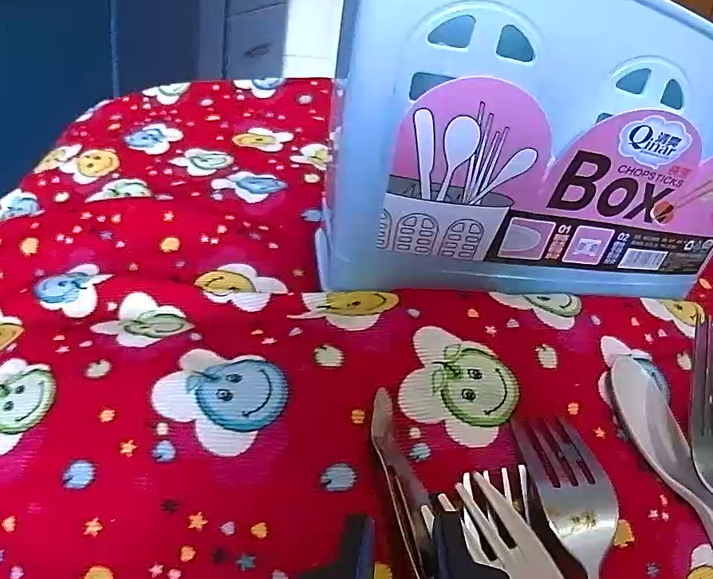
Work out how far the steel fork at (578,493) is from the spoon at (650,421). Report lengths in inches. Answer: About 2.1 in
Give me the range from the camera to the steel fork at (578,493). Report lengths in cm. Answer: About 11.6 cm
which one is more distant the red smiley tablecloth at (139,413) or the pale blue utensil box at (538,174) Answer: The pale blue utensil box
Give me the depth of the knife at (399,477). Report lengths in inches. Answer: About 4.8 in
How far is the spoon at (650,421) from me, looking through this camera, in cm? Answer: About 14.7 cm
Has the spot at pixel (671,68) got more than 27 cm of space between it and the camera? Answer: Nope
